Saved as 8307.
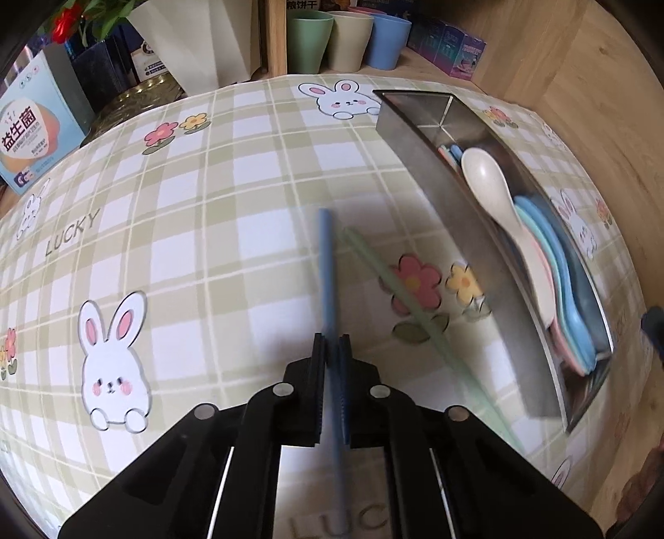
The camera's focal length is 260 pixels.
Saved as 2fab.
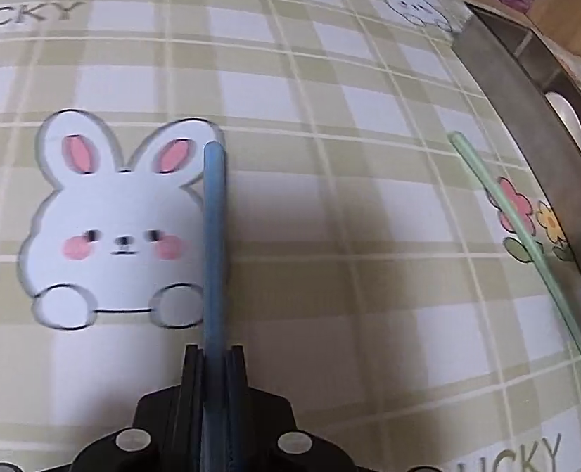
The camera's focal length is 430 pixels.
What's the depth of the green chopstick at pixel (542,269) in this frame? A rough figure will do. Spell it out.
Eight inches
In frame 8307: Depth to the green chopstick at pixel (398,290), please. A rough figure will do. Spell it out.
Six inches
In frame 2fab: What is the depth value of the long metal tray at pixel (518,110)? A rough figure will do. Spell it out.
Ten inches
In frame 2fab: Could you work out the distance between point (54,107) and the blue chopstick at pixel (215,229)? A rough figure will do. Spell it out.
Three inches
